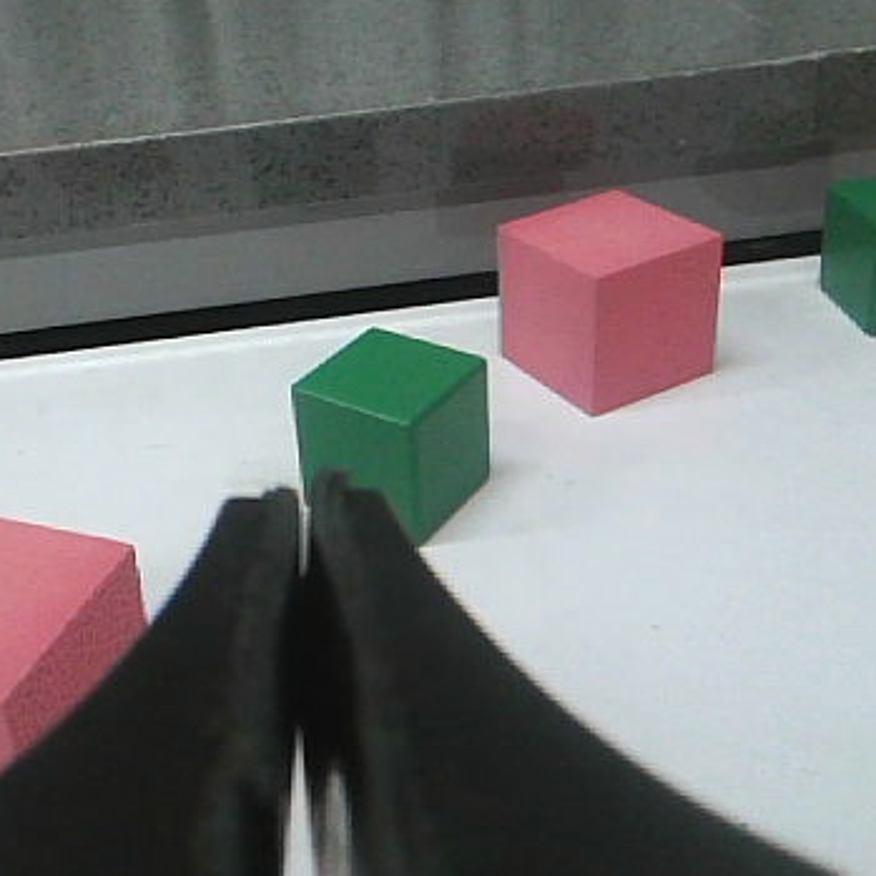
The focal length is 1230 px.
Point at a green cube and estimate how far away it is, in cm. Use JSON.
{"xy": [390, 412], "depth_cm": 39.4}
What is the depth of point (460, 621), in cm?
9.3
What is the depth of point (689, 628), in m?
0.365
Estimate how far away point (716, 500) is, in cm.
41.7
